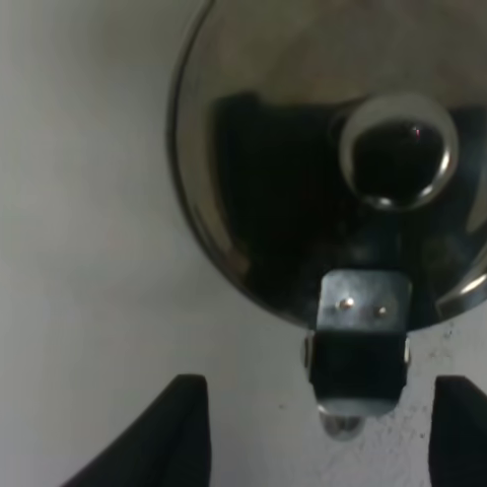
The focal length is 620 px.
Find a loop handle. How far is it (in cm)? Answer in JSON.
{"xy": [360, 357], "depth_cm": 11.4}
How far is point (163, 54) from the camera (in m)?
0.200
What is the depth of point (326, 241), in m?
0.119
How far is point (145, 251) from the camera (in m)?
0.211
